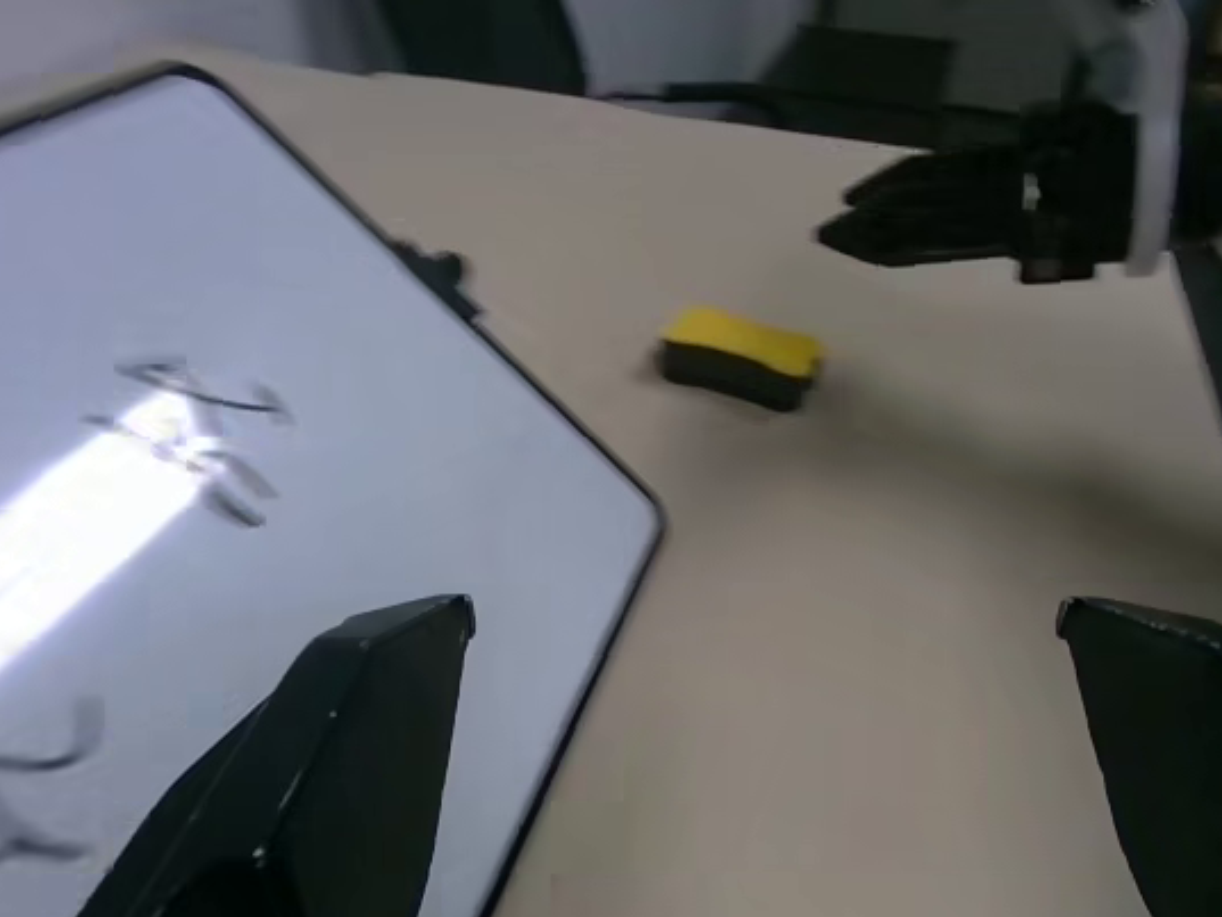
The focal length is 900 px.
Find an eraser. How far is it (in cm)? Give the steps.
Location: (742, 358)
Edges: (661, 336), (817, 379)
Apparent size = √((817 - 661)² + (379 - 336)²) = 162 px
Real size ≈ 6.8 cm
Distance = focal length × real size / apparent size = 900 × 6.8 / 162 = 37.8 cm
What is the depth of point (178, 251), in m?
0.217
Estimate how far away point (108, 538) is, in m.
0.181
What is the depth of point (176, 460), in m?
0.197
